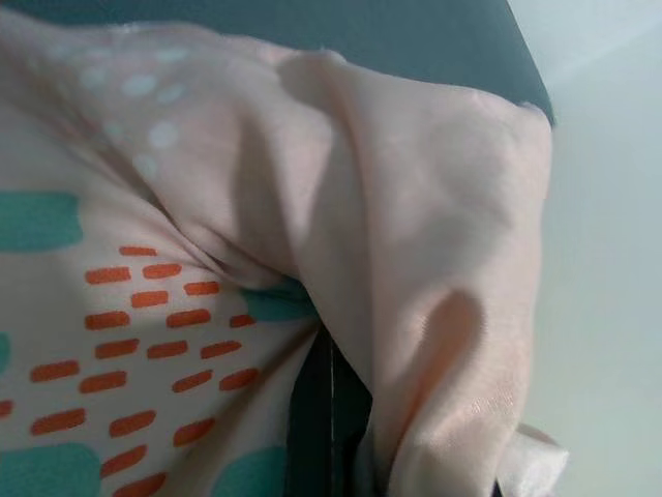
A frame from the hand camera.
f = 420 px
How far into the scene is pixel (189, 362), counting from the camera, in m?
0.084 metres

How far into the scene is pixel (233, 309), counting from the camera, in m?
0.094 metres

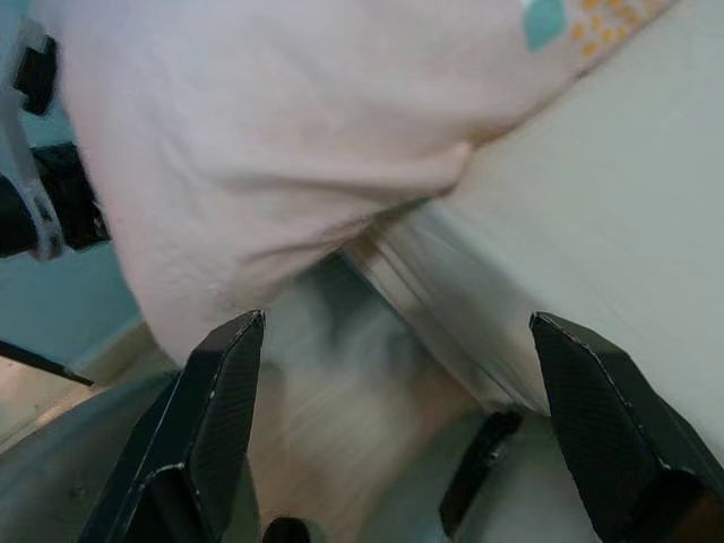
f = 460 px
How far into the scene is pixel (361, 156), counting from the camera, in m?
0.183 metres

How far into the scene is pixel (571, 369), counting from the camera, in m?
0.093 metres

